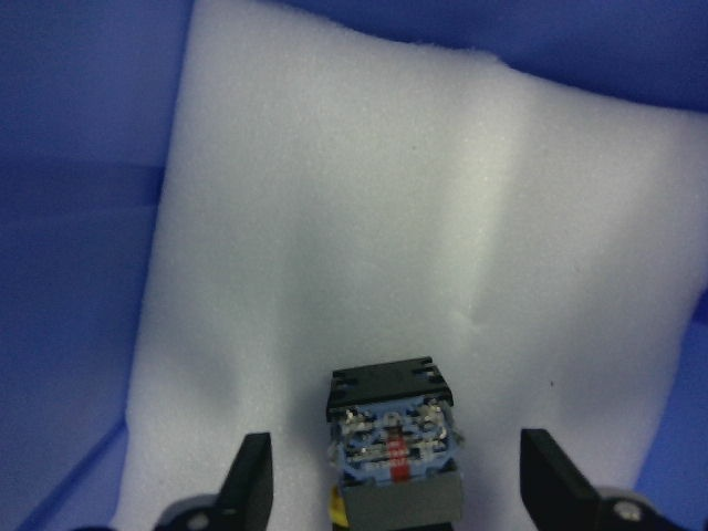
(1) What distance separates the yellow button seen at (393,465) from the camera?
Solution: ~13.8 cm
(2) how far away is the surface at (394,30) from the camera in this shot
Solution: ~15.0 cm
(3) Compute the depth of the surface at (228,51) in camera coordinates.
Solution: ~14.9 cm
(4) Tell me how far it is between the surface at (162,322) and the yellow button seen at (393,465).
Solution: ~8.3 cm
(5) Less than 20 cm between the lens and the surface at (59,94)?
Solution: Yes
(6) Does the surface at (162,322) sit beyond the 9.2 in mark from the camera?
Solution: No
